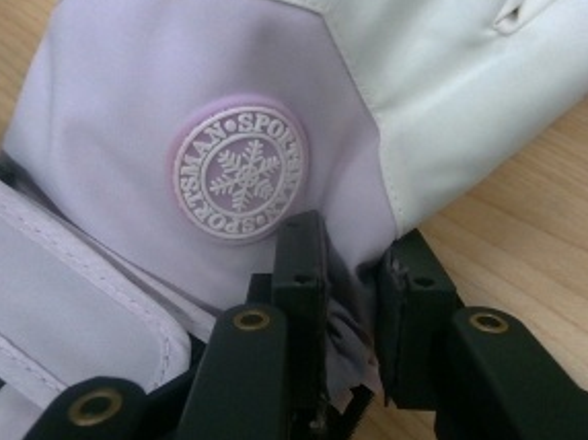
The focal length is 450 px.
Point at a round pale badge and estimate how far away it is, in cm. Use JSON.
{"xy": [241, 153], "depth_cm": 8.3}
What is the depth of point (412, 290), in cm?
7.4
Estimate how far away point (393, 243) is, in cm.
9.1
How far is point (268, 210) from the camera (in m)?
0.09
